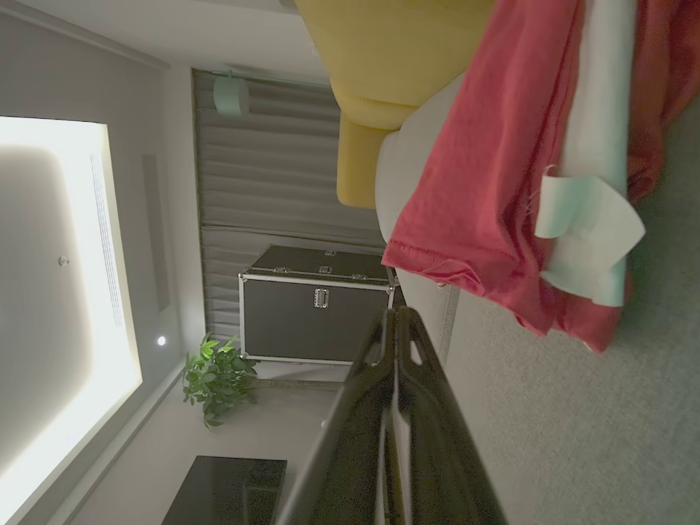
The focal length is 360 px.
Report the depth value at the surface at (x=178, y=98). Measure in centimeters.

341 centimeters

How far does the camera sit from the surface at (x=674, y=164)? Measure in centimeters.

13 centimeters

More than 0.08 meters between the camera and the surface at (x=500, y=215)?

Yes

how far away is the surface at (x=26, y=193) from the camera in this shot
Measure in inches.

90 inches

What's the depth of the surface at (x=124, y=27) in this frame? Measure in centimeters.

220 centimeters

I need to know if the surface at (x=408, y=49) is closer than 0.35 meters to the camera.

No

